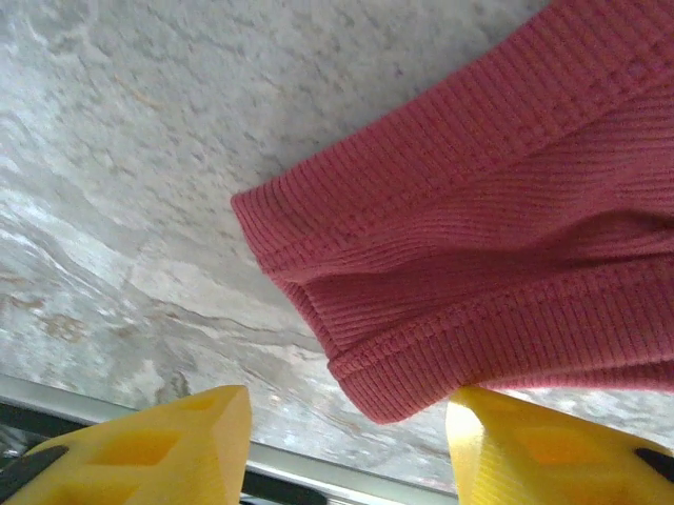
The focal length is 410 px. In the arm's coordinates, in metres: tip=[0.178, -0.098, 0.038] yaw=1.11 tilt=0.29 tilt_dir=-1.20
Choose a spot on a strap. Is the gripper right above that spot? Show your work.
Strap: pixel (390, 389)
Where the gripper would land: (356, 369)
Offset right in the picture ~ 0.008 m
Offset up in the picture ~ -0.004 m
Picture right, in the arm's axes = (cos(yaw), sin(yaw)) = (cos(1.11), sin(1.11)) = (0.445, 0.896)
Picture up, in the arm's axes = (-sin(yaw), cos(yaw)) = (-0.896, 0.445)
Move = offset right * picture right + offset up * picture up = 0.008 * (0.445, 0.896) + (-0.004) * (-0.896, 0.445) = (0.007, 0.005) m
Goal = tip + move = (0.178, -0.098) + (0.007, 0.005) = (0.185, -0.093) m
Length of the move = sqrt(0.007**2 + 0.005**2) = 0.009 m
Lined up (within 0.02 m)? 0.009 < 0.02, so yes
